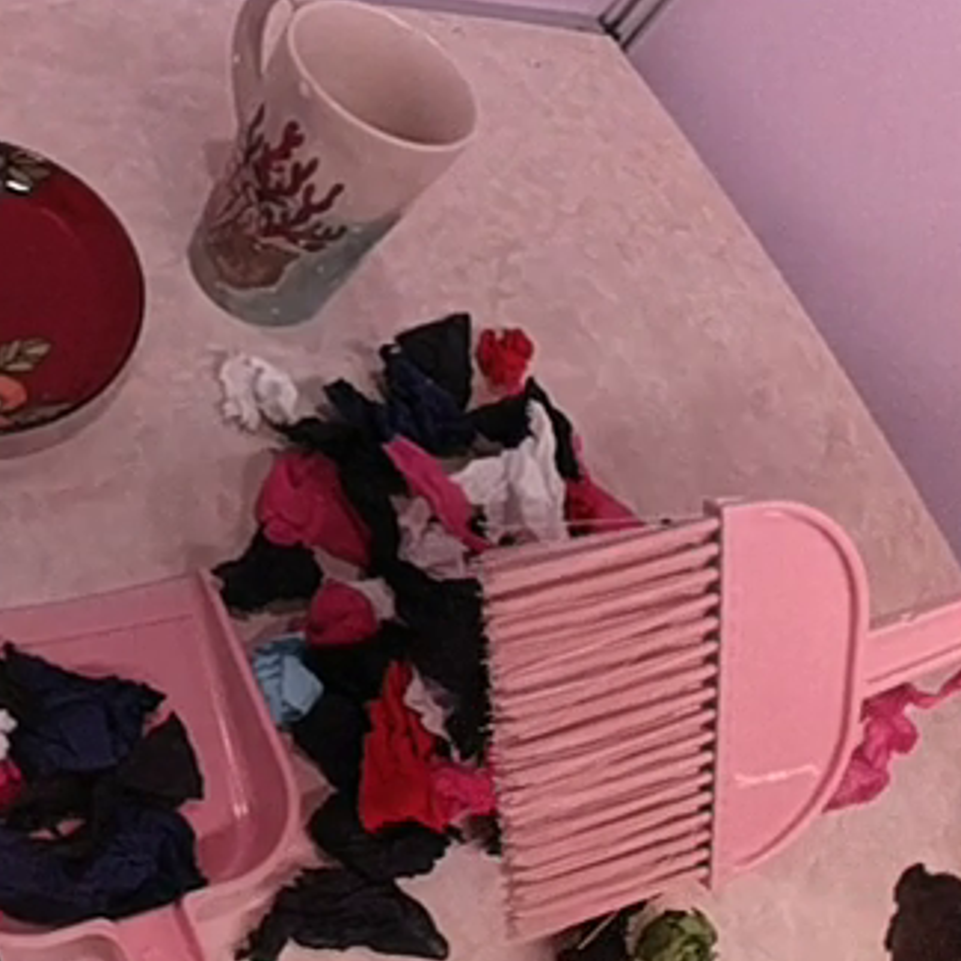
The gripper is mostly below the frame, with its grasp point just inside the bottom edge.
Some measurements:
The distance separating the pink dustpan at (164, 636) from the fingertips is 0.312 metres.
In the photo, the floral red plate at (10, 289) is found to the left of the gripper.
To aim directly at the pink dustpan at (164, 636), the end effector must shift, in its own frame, down.
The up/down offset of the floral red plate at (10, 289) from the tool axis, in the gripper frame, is 0.043 metres down.
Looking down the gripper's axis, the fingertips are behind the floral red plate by 0.351 metres.
